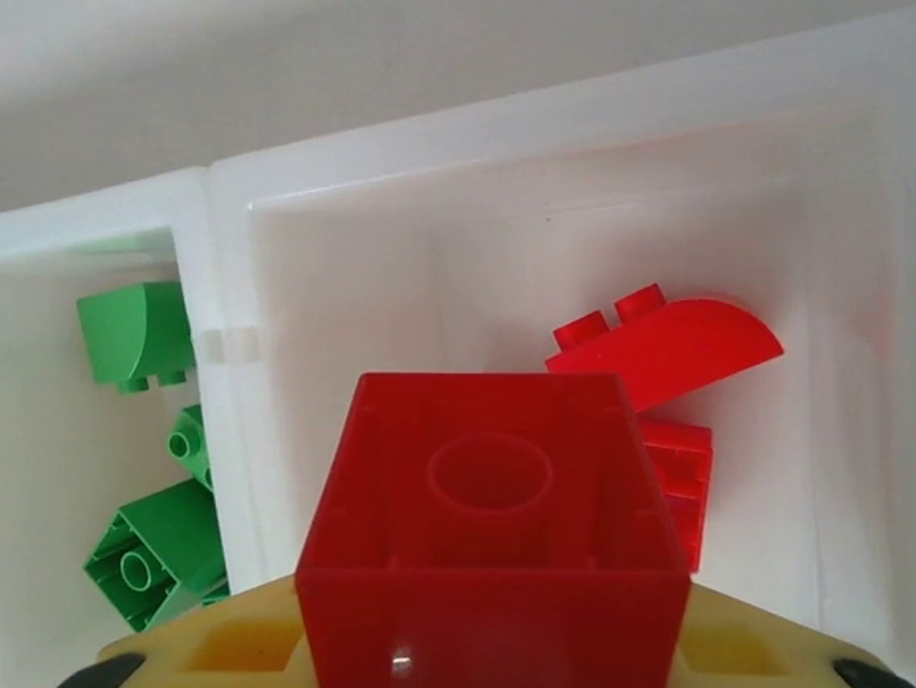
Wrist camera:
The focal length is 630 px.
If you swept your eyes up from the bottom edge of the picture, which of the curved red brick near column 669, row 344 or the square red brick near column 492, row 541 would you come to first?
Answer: The square red brick
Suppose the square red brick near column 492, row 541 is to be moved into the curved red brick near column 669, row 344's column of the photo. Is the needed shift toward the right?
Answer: Yes
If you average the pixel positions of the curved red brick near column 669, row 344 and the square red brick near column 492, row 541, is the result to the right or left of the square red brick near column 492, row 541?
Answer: Right
